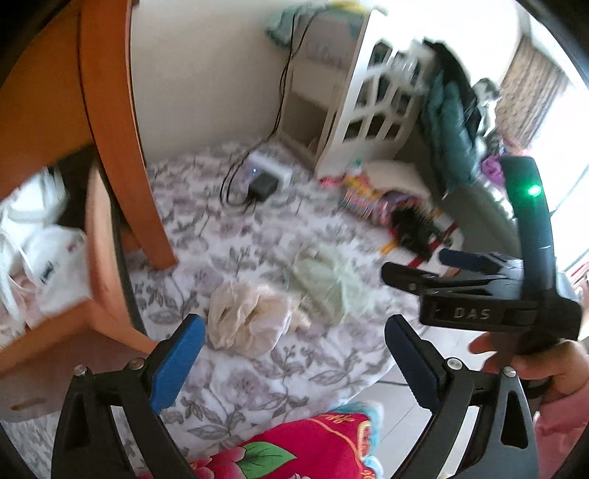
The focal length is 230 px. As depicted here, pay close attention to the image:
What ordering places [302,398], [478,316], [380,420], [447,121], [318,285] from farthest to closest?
[447,121]
[318,285]
[302,398]
[380,420]
[478,316]

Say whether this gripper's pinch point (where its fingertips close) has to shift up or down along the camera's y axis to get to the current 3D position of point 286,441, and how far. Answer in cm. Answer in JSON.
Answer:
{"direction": "down", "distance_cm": 14.6}

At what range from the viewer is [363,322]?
387 mm

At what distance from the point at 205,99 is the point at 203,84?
0.149 ft

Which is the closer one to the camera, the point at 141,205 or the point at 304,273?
the point at 141,205

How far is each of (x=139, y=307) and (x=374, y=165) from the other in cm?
68.8

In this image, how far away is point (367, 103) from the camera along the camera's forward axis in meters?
0.47

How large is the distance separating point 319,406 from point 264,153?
0.61m

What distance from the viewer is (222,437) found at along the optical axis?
236 millimetres

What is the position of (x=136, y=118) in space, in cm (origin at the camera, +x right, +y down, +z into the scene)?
(-40.3, -34.0, 39.8)

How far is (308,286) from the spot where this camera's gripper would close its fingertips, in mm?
245

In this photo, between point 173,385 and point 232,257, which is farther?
point 232,257

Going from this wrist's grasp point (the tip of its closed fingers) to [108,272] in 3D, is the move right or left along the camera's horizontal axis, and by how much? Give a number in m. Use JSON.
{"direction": "left", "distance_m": 0.144}

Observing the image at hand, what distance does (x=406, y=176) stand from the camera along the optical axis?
0.59 m

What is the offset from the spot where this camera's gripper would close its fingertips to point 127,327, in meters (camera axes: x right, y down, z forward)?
(-0.108, 0.015, -0.019)

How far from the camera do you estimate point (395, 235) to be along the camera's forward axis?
530 millimetres

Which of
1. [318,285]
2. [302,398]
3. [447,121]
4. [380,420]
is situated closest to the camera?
[380,420]

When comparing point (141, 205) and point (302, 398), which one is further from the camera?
point (302, 398)

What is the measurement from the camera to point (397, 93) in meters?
0.49

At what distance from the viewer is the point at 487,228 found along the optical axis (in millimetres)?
510

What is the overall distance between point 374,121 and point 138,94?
65.9cm

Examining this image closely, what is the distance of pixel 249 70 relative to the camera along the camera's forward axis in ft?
1.54

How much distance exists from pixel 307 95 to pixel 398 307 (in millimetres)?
591

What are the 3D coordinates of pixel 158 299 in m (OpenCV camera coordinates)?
(-0.230, 0.081, 0.328)

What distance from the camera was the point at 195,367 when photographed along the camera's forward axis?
28.7 centimetres

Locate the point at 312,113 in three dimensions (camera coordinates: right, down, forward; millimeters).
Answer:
(67, -489, 693)

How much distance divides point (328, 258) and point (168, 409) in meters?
0.38
